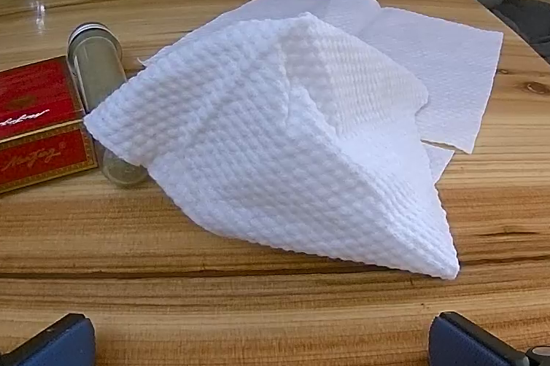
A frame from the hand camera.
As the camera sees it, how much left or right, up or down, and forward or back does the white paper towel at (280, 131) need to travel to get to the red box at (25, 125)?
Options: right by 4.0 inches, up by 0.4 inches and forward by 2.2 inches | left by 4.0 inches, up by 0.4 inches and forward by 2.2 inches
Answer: left by 4.0 inches, up by 0.4 inches and forward by 2.2 inches
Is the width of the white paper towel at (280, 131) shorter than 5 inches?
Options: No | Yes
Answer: Yes
